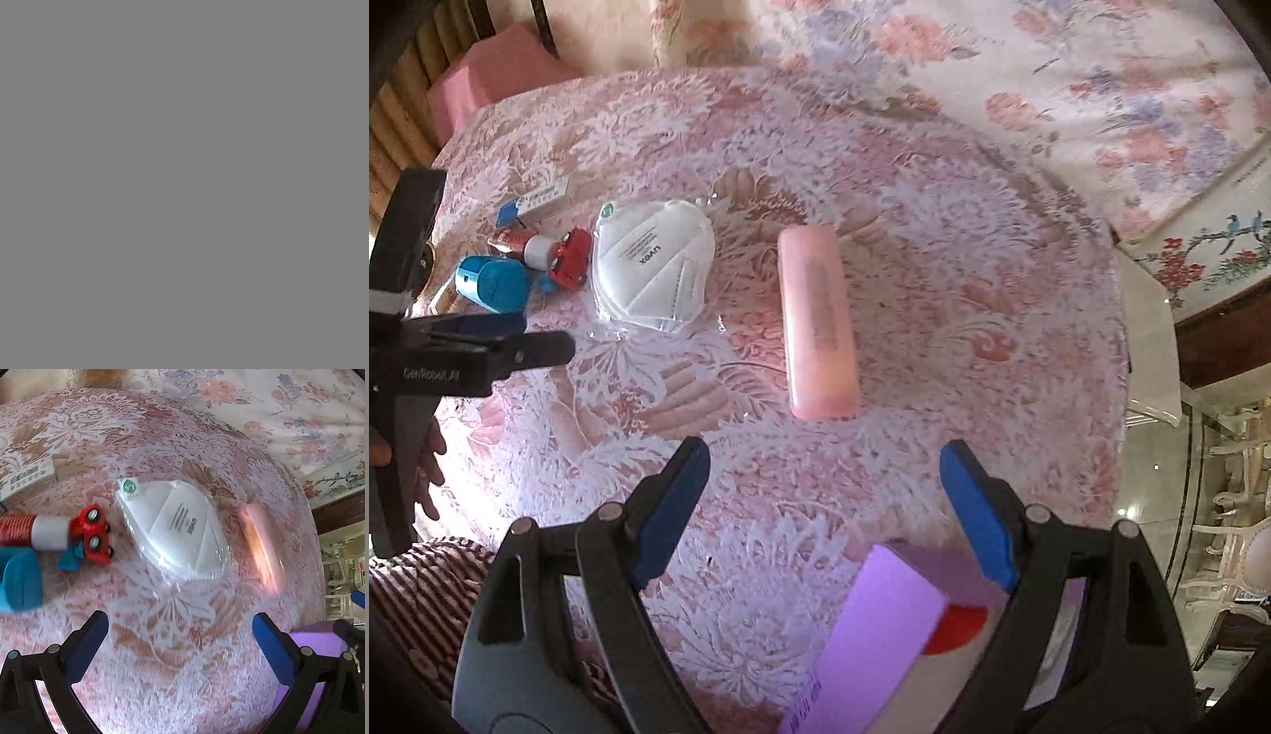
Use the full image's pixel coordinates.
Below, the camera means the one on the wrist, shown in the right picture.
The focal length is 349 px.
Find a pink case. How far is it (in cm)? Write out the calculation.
Position in the image: (817, 322)
Edges: (783, 325), (850, 318)
Apparent span = √((850 − 783)² + (325 − 318)²) = 67 px
Real span ≈ 4.3 cm
Distance = focal length × real span ÷ apparent span = 349 × 4.3 ÷ 67 = 22.4 cm
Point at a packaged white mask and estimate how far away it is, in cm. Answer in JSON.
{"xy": [654, 265], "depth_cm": 22.0}
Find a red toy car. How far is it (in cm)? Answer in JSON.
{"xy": [569, 257], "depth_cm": 21.8}
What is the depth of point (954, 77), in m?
0.442
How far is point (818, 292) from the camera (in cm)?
22.7
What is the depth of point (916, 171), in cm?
31.4
